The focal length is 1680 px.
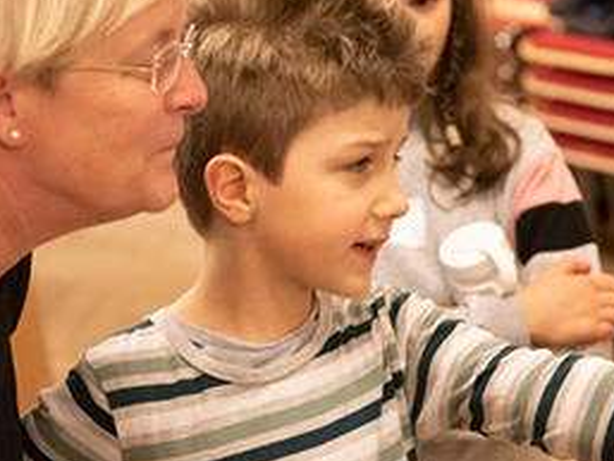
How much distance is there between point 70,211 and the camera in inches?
54.4

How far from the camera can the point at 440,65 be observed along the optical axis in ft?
6.53

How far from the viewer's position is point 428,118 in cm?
195

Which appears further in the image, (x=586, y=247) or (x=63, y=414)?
(x=586, y=247)

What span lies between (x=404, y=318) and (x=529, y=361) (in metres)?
0.14

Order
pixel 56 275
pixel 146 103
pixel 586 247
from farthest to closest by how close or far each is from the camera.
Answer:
1. pixel 56 275
2. pixel 586 247
3. pixel 146 103

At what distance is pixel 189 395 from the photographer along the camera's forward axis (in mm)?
1440

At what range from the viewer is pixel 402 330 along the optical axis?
1.53 m

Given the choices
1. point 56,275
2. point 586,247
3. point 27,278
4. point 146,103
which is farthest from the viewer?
point 56,275

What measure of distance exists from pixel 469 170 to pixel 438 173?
35 mm

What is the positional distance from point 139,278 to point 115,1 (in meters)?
4.12

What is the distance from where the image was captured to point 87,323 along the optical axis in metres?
4.95

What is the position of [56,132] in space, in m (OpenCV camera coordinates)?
(-0.20, -0.08, 1.33)

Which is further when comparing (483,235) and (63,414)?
(483,235)

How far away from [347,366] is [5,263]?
0.31 meters

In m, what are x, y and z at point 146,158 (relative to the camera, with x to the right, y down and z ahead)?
(-0.13, -0.06, 1.37)

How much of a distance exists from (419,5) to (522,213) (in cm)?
28

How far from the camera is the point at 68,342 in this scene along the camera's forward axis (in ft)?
15.7

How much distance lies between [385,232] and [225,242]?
0.49 ft

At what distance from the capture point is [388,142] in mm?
1506

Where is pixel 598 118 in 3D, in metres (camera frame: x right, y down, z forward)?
(0.86, -0.33, 4.94)

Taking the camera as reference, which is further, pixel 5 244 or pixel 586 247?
pixel 586 247

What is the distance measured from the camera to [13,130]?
4.36 feet
